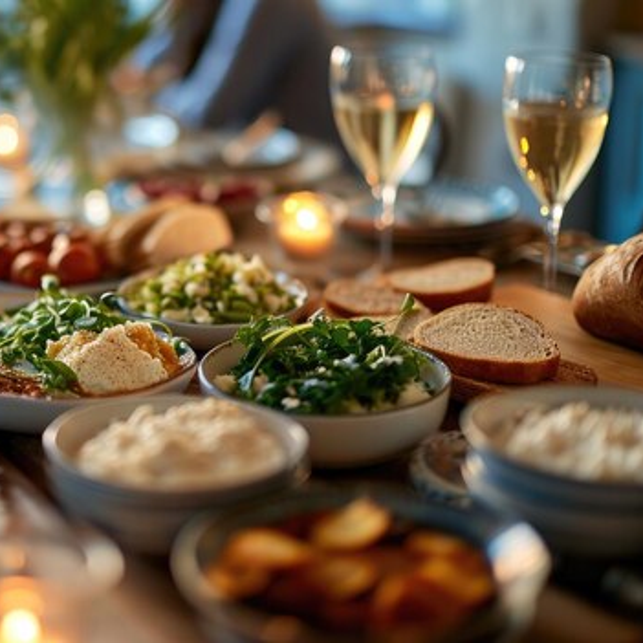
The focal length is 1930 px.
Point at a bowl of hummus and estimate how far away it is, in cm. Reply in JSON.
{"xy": [167, 462], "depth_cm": 113.5}
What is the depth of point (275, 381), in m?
1.28
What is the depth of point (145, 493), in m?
1.11
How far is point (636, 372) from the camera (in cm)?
142.4
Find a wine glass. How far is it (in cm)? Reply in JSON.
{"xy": [555, 129], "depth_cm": 148.4}
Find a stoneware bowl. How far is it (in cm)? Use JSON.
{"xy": [154, 504], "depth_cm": 111.9}
